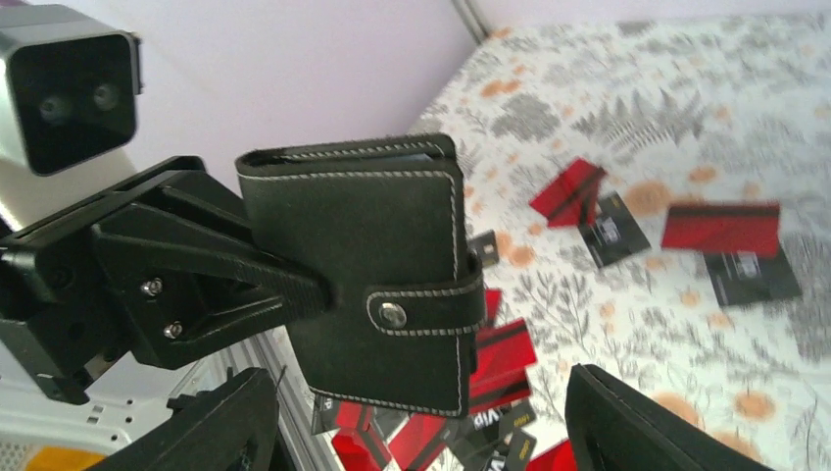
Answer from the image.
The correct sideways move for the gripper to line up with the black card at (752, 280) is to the right.
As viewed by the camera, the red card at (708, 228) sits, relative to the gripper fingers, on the right.
